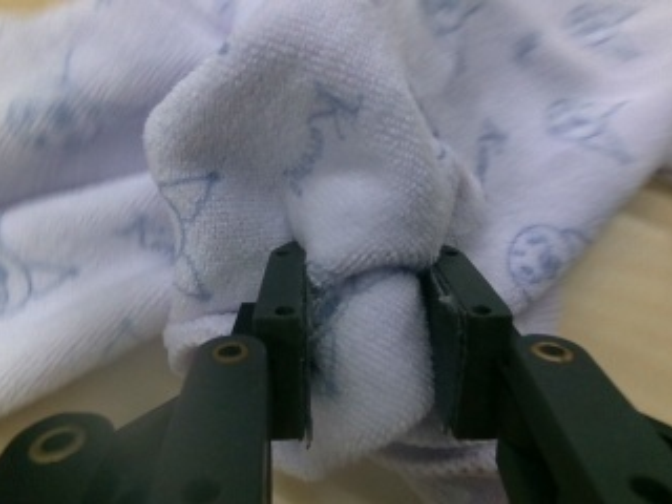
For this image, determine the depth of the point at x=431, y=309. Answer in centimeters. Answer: 9.2
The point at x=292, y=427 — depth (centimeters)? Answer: 7.9
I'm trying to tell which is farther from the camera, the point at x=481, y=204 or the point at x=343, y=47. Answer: point at x=481, y=204
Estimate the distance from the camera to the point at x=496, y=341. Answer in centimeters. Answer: 7.7
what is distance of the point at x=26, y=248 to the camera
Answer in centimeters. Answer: 12.8
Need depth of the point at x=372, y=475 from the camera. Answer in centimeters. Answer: 11.3
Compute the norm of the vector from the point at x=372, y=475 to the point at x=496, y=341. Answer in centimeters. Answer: 5.7
